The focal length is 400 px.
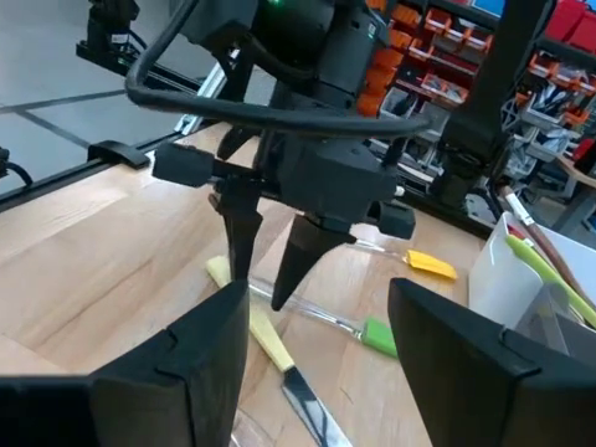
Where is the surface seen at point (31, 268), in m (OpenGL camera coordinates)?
(-0.179, -0.030, -0.260)

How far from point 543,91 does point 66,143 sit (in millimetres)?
2327

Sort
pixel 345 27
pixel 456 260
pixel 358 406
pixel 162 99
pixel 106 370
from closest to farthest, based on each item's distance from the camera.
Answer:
pixel 106 370, pixel 162 99, pixel 345 27, pixel 358 406, pixel 456 260

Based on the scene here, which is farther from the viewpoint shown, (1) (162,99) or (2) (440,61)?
(2) (440,61)

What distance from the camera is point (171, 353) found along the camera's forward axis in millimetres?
65

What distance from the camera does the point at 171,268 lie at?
0.311 m

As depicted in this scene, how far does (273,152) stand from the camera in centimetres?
25.4

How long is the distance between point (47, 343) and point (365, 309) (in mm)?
243

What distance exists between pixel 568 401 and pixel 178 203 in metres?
0.377

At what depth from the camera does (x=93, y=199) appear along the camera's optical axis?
1.138 ft

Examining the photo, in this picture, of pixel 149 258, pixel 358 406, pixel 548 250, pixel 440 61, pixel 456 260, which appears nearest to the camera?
pixel 358 406

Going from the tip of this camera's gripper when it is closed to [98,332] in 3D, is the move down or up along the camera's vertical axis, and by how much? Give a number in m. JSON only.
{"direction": "down", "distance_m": 0.048}

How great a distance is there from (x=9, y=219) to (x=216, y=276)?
0.161 metres

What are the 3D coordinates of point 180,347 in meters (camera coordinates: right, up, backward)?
(-0.020, -0.021, -0.067)

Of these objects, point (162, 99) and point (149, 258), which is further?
point (149, 258)

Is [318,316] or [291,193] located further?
[318,316]

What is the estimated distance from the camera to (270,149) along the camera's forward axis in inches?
10.08

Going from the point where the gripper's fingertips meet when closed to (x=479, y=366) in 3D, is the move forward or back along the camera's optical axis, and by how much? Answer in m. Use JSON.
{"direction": "back", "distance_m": 0.042}

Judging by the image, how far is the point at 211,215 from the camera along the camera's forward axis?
0.395 m

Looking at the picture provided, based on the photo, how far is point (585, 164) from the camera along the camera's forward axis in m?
1.948

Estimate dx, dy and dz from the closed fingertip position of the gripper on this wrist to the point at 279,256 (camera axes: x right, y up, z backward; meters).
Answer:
(-0.022, -0.012, -0.269)

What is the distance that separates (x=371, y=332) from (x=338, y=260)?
101mm

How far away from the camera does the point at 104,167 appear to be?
398 mm

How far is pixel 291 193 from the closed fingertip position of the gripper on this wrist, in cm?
13.4

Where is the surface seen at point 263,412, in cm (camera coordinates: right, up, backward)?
(-2.0, -11.2, -23.7)

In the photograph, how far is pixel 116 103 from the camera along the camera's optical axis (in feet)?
8.534

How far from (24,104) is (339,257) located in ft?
8.038
